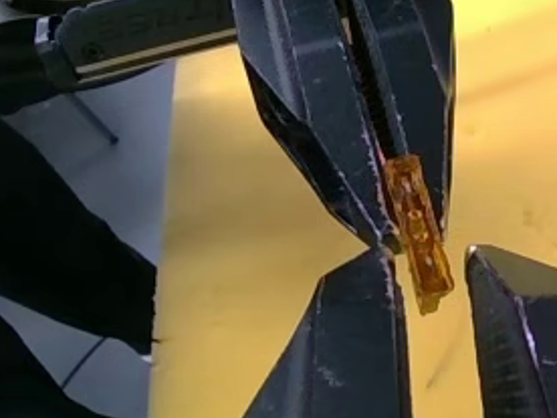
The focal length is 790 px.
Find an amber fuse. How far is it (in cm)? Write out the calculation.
Position in the image: (414, 223)
Edge pixels: (397, 158), (439, 303)
Size in pixels = √((439 - 397)² + (303 - 158)²) = 151 px
Real size ≈ 2.0 cm
Distance from the camera = focal length · real size / size in pixels = 790 · 2.0 / 151 = 10.5 cm
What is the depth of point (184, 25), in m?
0.15
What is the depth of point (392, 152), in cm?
10.9
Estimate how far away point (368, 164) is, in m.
0.10
